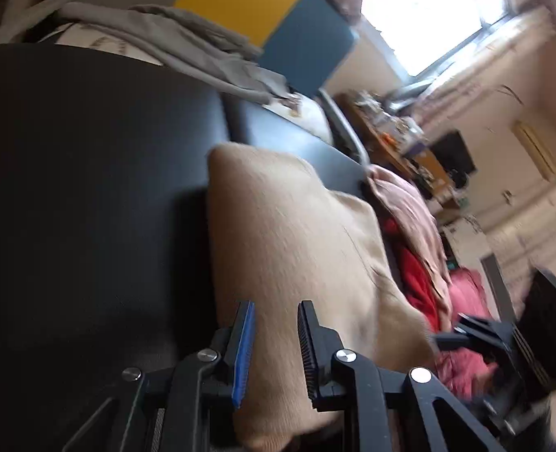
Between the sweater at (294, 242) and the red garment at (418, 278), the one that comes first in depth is the sweater.
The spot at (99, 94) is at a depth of 230 mm.
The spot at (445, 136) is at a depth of 1973 mm.
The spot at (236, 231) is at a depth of 190 mm.
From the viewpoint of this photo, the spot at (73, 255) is 144 mm away.
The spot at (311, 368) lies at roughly 77 mm from the camera.
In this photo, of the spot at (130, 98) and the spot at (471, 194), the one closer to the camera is the spot at (130, 98).
